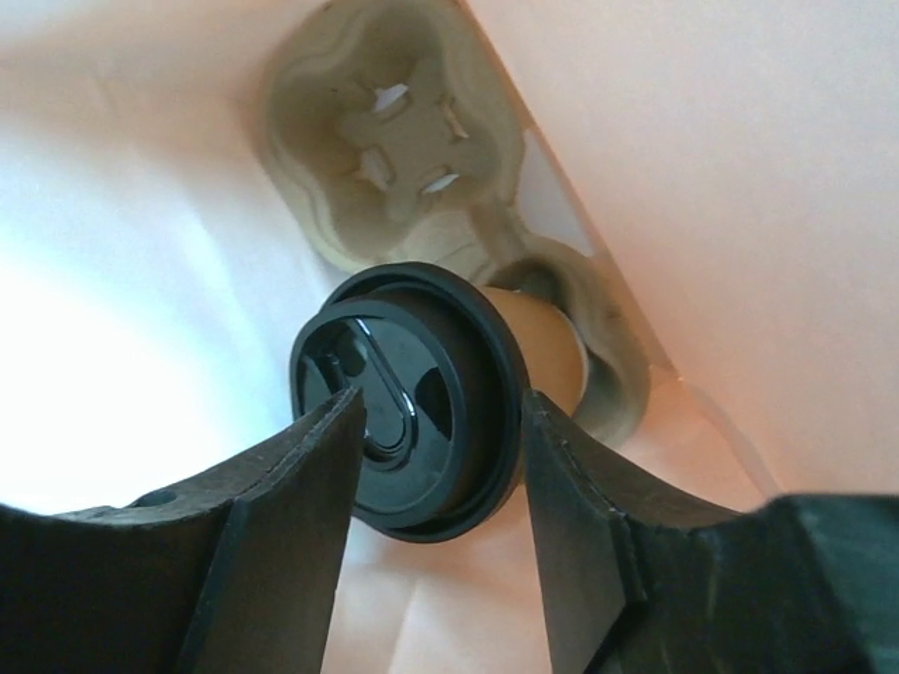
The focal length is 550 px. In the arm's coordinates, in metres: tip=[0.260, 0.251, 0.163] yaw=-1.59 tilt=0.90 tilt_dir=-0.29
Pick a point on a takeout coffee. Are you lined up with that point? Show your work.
Takeout coffee: pixel (422, 372)
Spot straight below the gripper: (411, 388)
Gap right in the picture ≈ 0.003 m
Gap up in the picture ≈ 0.005 m
Picture right, in the arm's axes = (cos(yaw), sin(yaw)) = (cos(-1.59), sin(-1.59)) = (-0.019, -1.000)
Picture up, in the arm's axes = (-sin(yaw), cos(yaw)) = (1.000, -0.019)
Move = gap right · picture right + gap up · picture up = 0.003 · (-0.019, -1.000) + 0.005 · (1.000, -0.019) = (0.005, -0.003) m
Goal = tip + move = (0.260, 0.251) + (0.005, -0.003) = (0.265, 0.248) m
Length of the move = √(0.005² + (-0.003)²) = 0.006 m
Lined up (within 0.02 m)? 0.006 < 0.02, so yes
